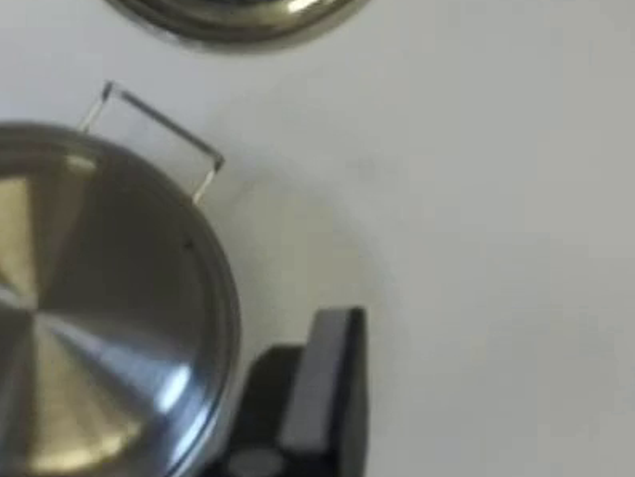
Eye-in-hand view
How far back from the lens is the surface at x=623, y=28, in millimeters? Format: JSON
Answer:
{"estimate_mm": 321}
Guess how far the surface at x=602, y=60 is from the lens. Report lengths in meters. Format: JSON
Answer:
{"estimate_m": 0.322}
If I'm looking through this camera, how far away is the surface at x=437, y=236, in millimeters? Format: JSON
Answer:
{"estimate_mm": 323}
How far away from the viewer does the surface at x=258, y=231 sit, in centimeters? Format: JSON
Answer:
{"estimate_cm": 31.9}
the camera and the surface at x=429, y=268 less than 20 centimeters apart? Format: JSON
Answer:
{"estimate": false}
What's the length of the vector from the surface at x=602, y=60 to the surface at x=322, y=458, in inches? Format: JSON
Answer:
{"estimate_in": 9.0}
